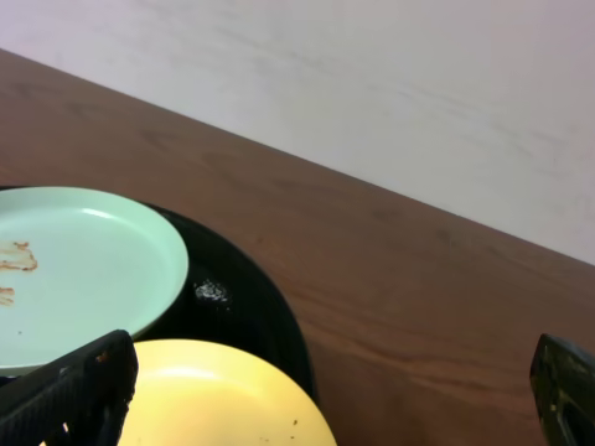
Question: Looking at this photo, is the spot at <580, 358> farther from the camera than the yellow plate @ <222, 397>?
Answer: no

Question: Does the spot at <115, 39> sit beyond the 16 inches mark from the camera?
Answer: yes

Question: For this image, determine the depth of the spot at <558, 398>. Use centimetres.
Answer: 8.0 centimetres

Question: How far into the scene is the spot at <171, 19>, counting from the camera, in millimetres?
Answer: 567 millimetres

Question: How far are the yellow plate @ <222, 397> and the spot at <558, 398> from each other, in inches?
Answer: 8.2 inches

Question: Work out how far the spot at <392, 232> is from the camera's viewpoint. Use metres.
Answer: 0.509 metres

